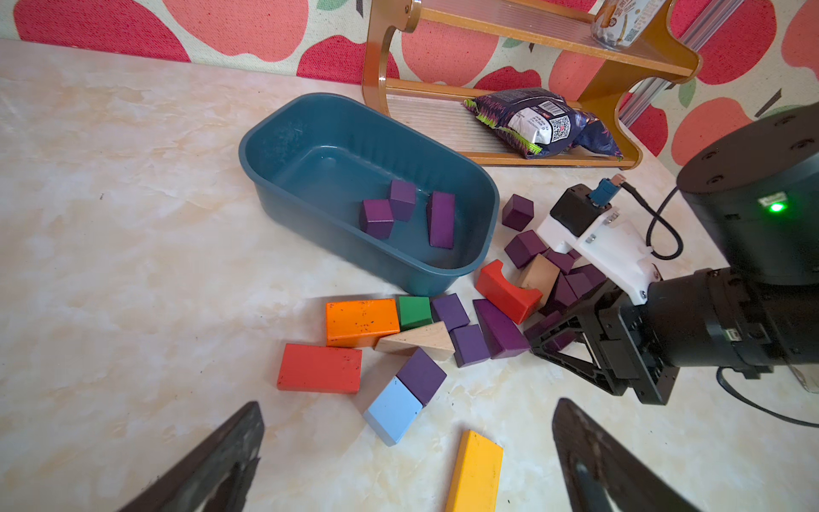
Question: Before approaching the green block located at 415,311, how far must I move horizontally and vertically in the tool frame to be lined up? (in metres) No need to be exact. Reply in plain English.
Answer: In the gripper's own frame, pointing the fingers straight at the green block located at 415,311 calls for a shift of 0.01 m right and 0.08 m down.

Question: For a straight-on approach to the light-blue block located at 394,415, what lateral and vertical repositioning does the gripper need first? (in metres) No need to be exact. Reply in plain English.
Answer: Centering the claw on the light-blue block located at 394,415 means moving it 0.01 m left and 0.10 m down.

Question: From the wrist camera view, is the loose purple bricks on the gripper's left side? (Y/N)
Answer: N

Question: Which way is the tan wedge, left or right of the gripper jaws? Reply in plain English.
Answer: Aligning the TCP with the tan wedge requires a shift to the right.

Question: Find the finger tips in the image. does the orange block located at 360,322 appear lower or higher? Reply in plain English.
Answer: In the image, the orange block located at 360,322 appears higher than the finger tips.

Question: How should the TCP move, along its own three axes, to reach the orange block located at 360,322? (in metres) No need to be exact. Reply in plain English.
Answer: In the end effector's frame, the offset from the fingertips to the orange block located at 360,322 is 0.04 m left, 0.06 m down and 0.12 m forward.

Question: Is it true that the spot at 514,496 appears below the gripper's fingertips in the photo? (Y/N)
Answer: Y.

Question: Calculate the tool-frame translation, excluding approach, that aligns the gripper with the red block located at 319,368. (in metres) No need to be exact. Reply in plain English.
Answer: The in-plane displacement from the gripper axis to the red block located at 319,368 amounts to 0.06 m left and 0.09 m down.

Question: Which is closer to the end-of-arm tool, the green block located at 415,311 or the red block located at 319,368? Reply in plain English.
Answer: Of the green block located at 415,311 and the red block located at 319,368, the one with less distance to the fingertips is the red block.

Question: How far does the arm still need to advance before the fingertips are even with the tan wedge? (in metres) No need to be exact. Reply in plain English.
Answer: In the gripper's forward direction, the gap from the tips to the tan wedge measures 0.12 m.

